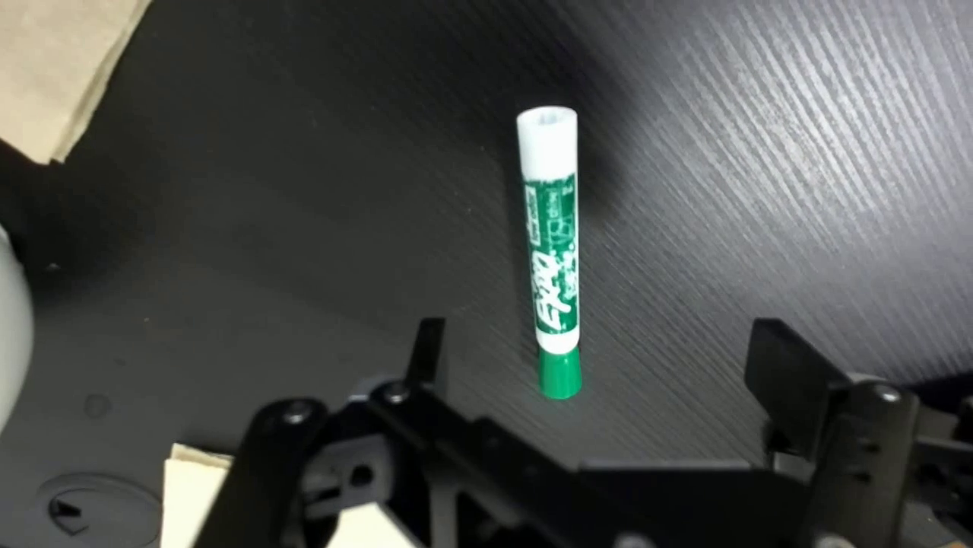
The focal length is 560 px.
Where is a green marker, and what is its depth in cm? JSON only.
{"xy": [553, 252], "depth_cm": 18.7}
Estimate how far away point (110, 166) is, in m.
0.189
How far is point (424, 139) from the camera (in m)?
0.187
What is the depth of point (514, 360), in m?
0.246
